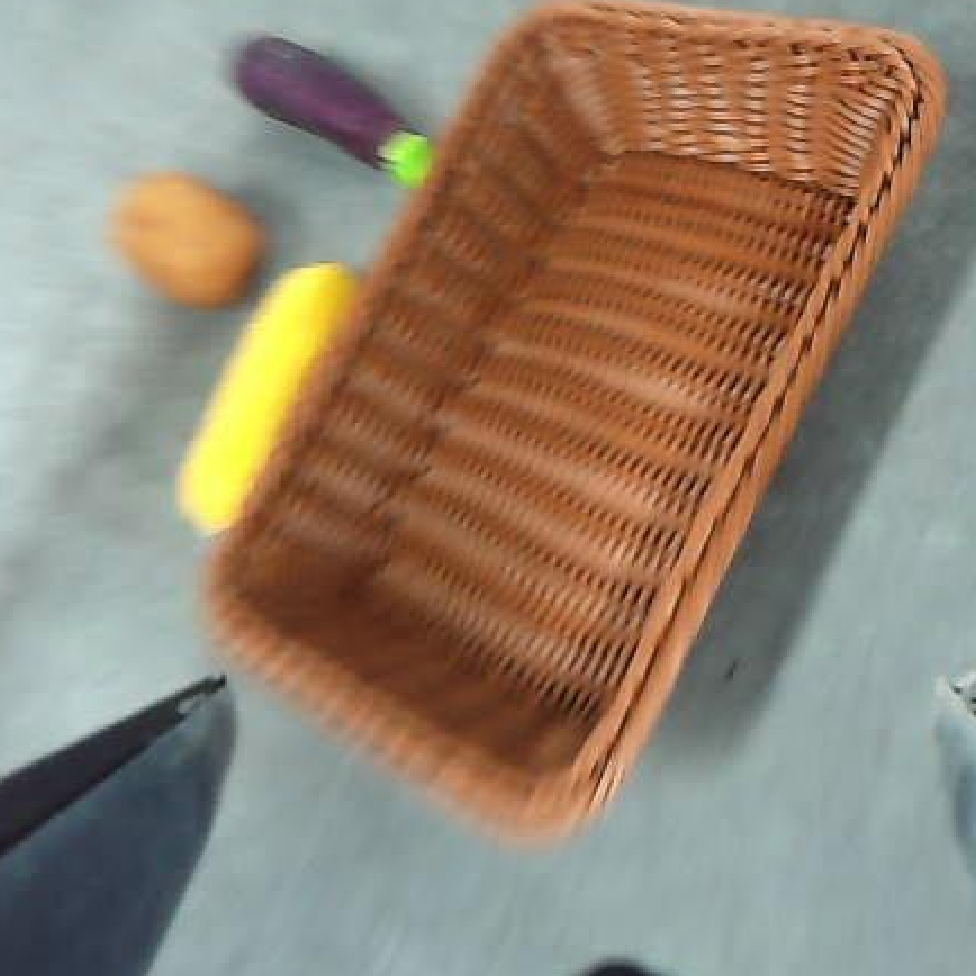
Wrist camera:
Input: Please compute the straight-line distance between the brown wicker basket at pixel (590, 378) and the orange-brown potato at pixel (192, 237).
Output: approx 212 mm
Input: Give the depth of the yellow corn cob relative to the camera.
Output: That's 438 mm.
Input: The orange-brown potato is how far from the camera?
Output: The orange-brown potato sits about 479 mm away.
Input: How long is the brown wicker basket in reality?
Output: About 290 mm, I think.
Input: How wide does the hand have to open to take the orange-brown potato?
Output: 73 mm wide.
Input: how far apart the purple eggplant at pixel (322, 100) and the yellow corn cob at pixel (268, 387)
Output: 154 mm
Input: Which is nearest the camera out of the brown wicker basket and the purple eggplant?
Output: I'd say the brown wicker basket.
